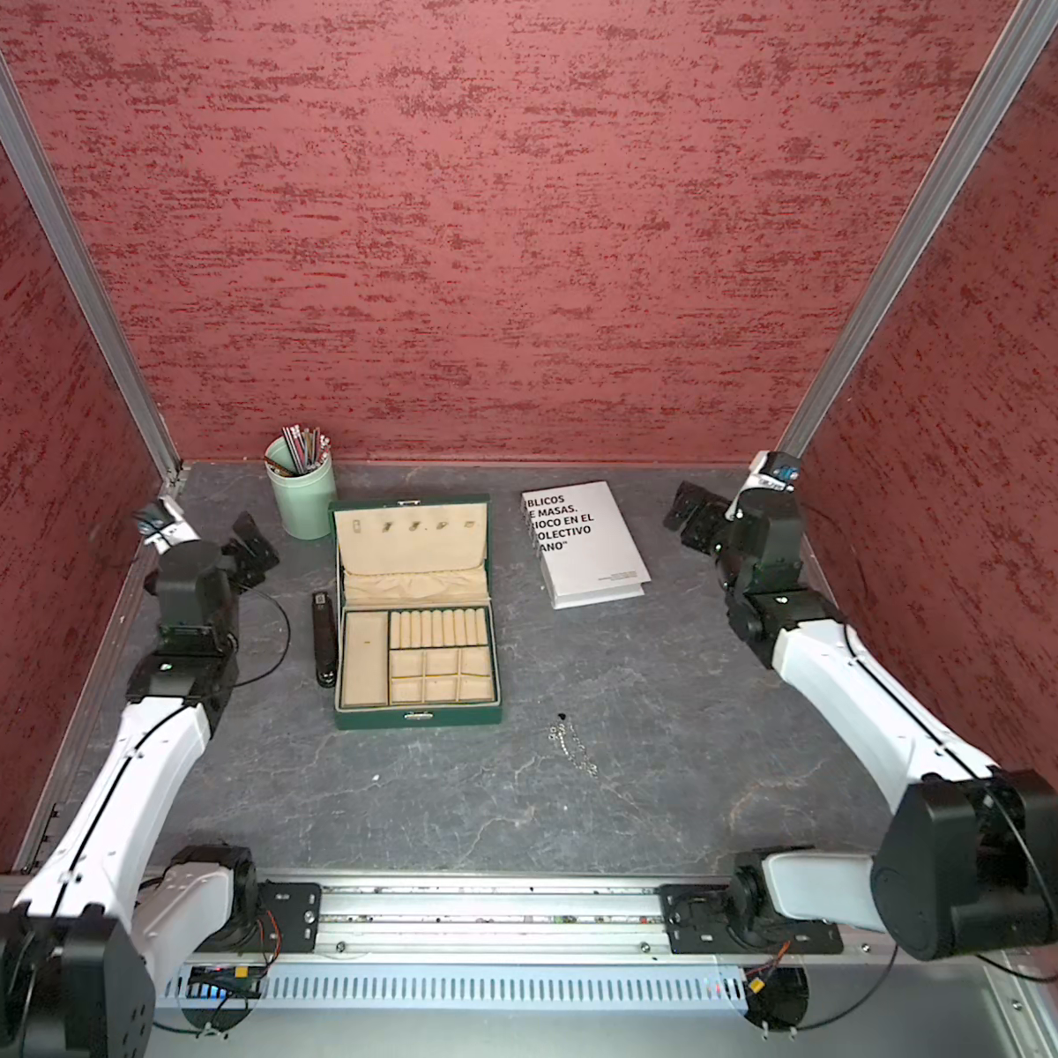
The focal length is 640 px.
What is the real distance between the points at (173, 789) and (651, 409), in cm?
98.1
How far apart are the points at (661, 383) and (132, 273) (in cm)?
87.8
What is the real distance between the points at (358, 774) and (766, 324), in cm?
93.7
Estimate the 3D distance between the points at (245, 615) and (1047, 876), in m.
0.94
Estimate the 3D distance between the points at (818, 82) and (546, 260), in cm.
37.7
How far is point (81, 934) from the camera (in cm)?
39.2
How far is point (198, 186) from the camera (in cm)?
86.4
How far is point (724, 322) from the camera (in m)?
1.03
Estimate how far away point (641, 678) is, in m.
0.96
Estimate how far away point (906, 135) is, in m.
0.82
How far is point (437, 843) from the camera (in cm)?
81.3
